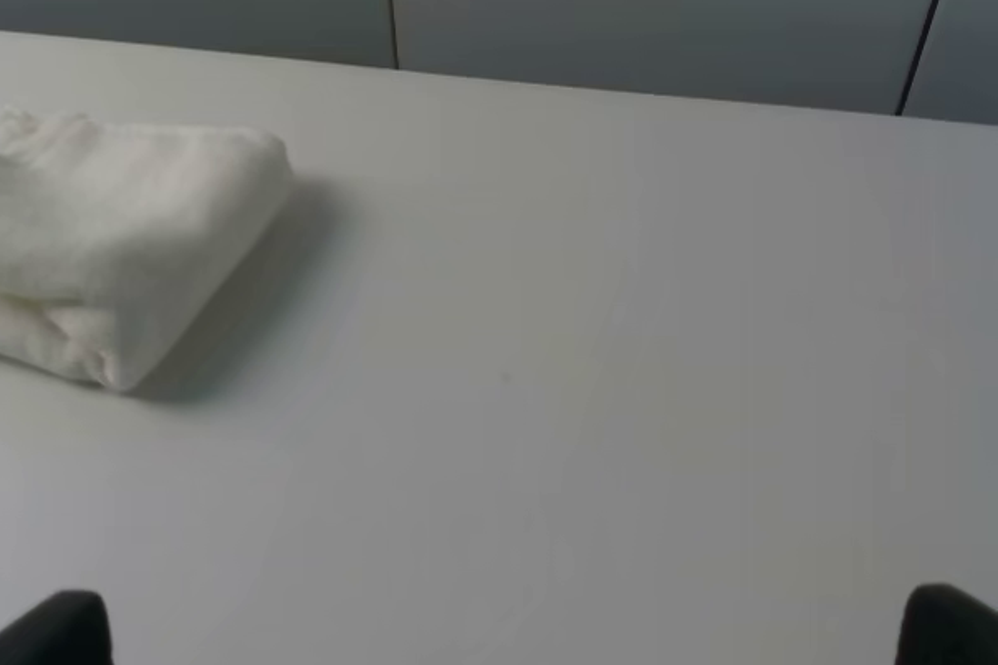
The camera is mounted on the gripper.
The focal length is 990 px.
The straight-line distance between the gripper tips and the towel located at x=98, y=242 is 400mm.
